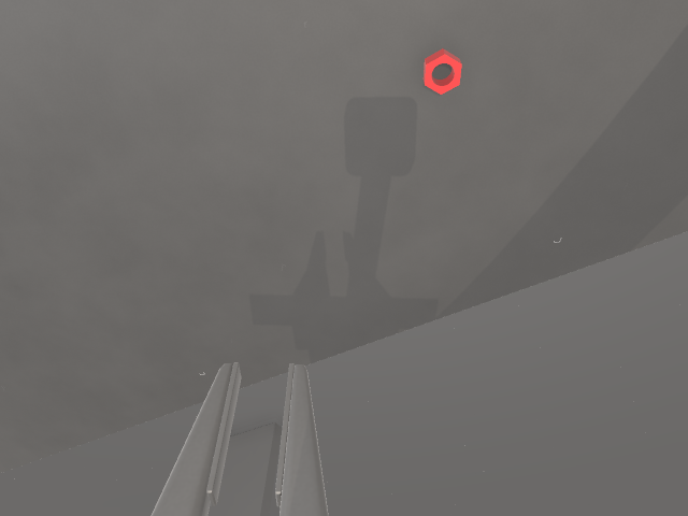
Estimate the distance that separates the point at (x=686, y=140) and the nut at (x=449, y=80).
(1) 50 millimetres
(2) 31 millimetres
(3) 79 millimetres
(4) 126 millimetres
4
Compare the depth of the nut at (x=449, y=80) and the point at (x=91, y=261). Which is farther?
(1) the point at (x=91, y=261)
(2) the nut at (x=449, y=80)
1
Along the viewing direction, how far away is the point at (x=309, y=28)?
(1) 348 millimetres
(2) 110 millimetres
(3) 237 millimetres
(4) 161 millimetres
3
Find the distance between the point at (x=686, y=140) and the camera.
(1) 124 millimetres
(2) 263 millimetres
2
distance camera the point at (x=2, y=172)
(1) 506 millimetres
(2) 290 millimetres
2
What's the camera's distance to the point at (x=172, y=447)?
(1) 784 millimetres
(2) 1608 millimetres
2
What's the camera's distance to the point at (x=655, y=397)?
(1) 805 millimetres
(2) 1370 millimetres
2
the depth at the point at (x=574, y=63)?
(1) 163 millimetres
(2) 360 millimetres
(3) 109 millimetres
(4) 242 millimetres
4
